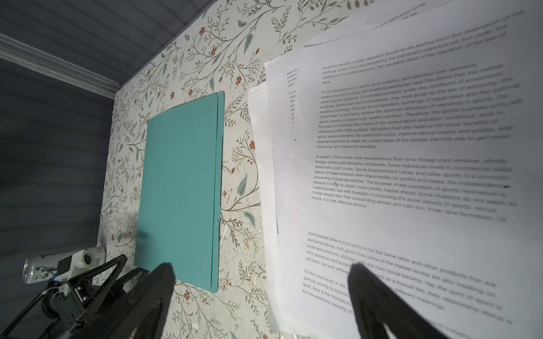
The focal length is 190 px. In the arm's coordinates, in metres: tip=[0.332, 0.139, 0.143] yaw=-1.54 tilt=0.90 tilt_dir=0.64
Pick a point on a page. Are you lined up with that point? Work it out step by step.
Page: pixel (413, 187)
Where the gripper would land if lowered vertically: (333, 240)
Offset right in the image ≈ 0.073 m
Offset up in the image ≈ 0.047 m
Image right, in the arm's axes = (cos(yaw), sin(yaw)) = (cos(-1.54), sin(-1.54)) = (0.031, -1.000)
Image up, in the arm's axes = (-sin(yaw), cos(yaw)) = (1.000, 0.031)
Move = offset right · image right + offset up · image up = 0.073 · (0.031, -1.000) + 0.047 · (1.000, 0.031) = (0.049, -0.072) m
Goal = tip + move = (0.332, 0.139) + (0.049, -0.072) = (0.381, 0.067) m
Length of the move = √(0.049² + (-0.072)²) = 0.087 m
Lined up (within 0.02 m)? 0.087 ≥ 0.02, so no
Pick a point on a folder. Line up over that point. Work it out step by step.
Folder: pixel (180, 204)
Where the gripper would land if lowered vertically: (333, 240)
Offset right in the image ≈ -0.284 m
Offset up in the image ≈ 0.044 m
Image right, in the arm's axes = (cos(yaw), sin(yaw)) = (cos(-1.54), sin(-1.54)) = (0.031, -1.000)
Image up, in the arm's axes = (-sin(yaw), cos(yaw)) = (1.000, 0.031)
Move = offset right · image right + offset up · image up = -0.284 · (0.031, -1.000) + 0.044 · (1.000, 0.031) = (0.035, 0.285) m
Goal = tip + move = (0.332, 0.139) + (0.035, 0.285) = (0.367, 0.424) m
Length of the move = √(0.035² + 0.285²) = 0.287 m
Lined up before moving (within 0.02 m)? 0.287 ≥ 0.02, so no
